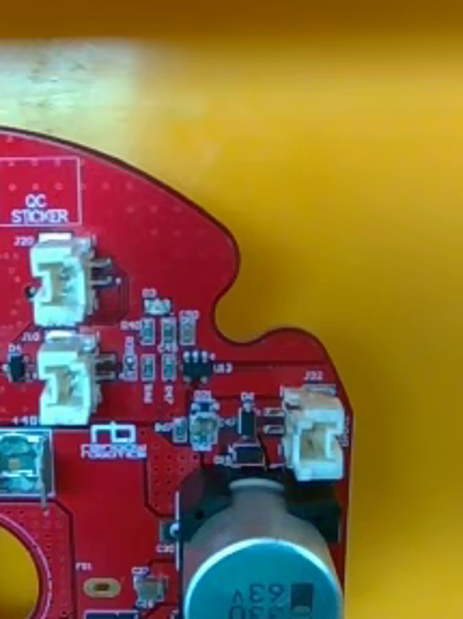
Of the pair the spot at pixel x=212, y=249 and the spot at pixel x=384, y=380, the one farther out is the spot at pixel x=384, y=380.
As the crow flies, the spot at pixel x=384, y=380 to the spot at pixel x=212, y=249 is 3.5cm.
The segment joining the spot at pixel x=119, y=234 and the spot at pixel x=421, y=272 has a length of 4.2cm.
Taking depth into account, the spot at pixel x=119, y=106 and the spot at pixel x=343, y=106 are 2.8cm apart.
